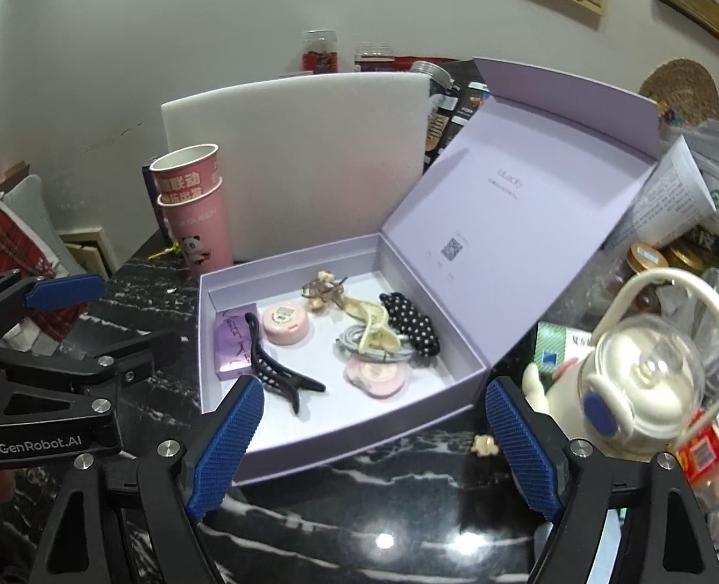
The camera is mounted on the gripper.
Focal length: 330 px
Prompt: Compute the depth of pixel [448, 564] in camera coordinates. Report lengths in cm. Digits only.
Response: 17.5

Prompt: Depth of pixel [220, 256] from the viewer? Report lengths in cm. Digits only.
Response: 40.5

Prompt: What's the depth to pixel [203, 135]? Report lengths in cm. Digits only.
Response: 35.5

Prompt: How much distance lies between pixel [327, 471] and pixel [220, 256], point to point? Report lengths in cm. Digits only.
Response: 29.6

Prompt: From where the camera sits, does pixel [556, 357] lie nearer than pixel [327, 422]?
Response: Yes

Prompt: what depth is pixel [327, 471] at
Report lengths in cm. Digits only.
Response: 24.1

